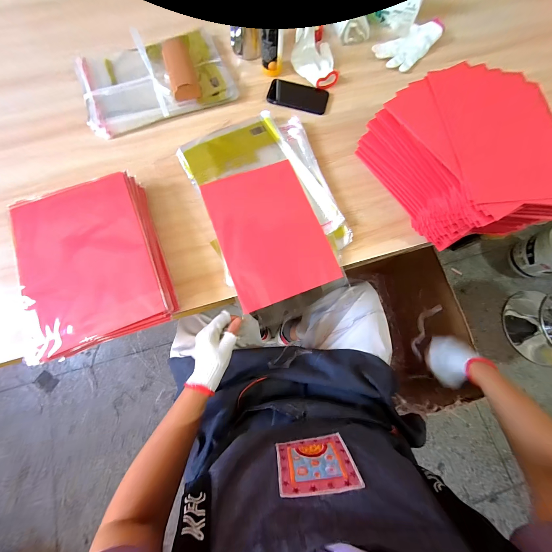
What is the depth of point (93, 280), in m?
0.417
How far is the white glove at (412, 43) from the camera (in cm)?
65.1
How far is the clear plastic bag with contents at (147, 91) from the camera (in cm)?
58.3
